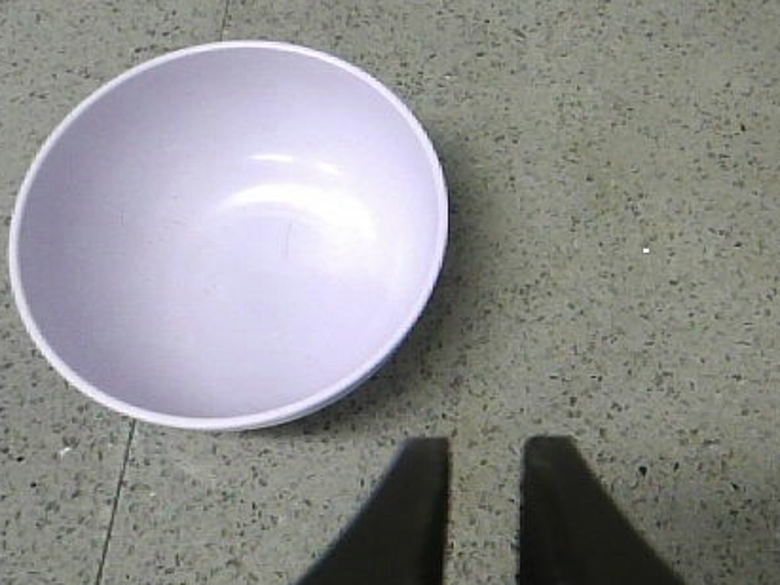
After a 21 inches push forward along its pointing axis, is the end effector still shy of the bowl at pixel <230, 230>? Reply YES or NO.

NO

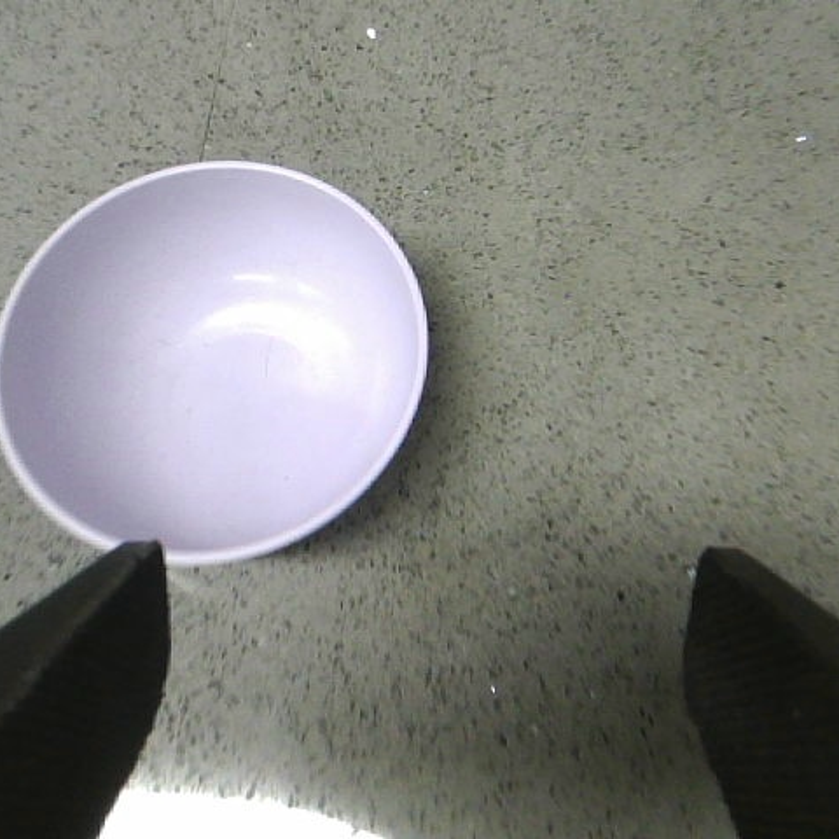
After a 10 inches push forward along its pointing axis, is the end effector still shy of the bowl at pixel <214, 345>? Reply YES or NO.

NO

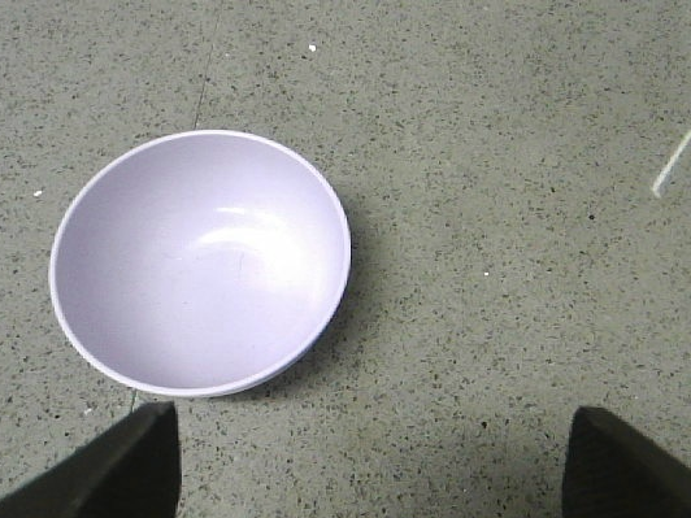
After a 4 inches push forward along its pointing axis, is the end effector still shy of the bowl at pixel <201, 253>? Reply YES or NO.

YES

